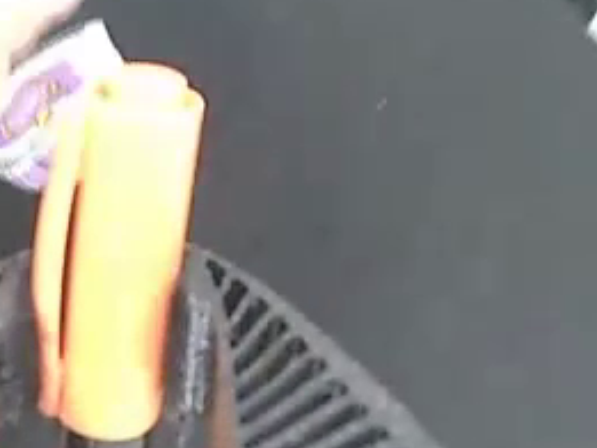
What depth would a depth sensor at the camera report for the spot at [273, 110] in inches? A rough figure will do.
Along the camera's viewing axis, the spot at [273, 110] is 14 in out.
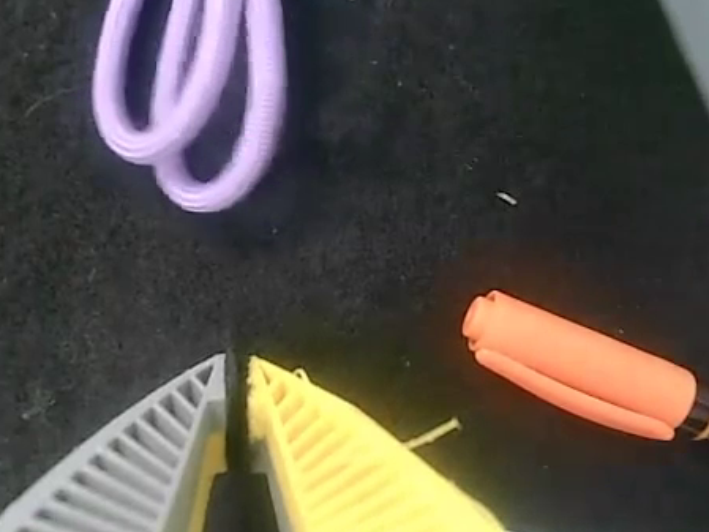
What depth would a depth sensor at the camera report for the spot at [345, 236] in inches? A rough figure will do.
Along the camera's viewing axis, the spot at [345, 236] is 5 in out.
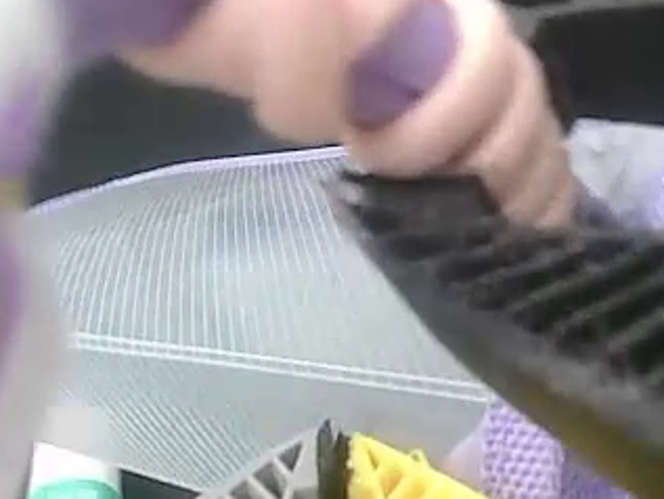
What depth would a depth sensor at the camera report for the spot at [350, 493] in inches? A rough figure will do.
Along the camera's viewing axis, the spot at [350, 493] is 5 in out.
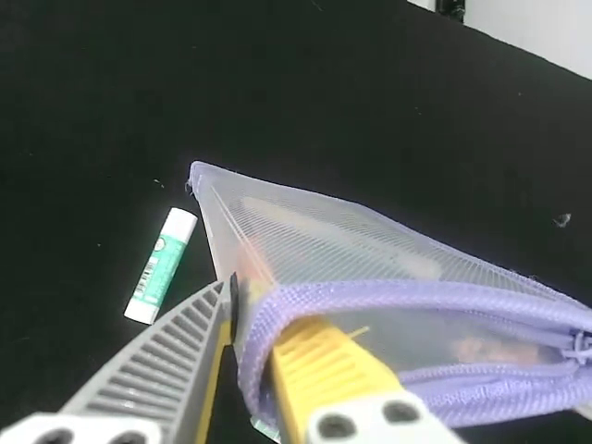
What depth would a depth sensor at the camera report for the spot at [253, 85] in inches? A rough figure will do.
Along the camera's viewing axis, the spot at [253, 85] is 14 in out.
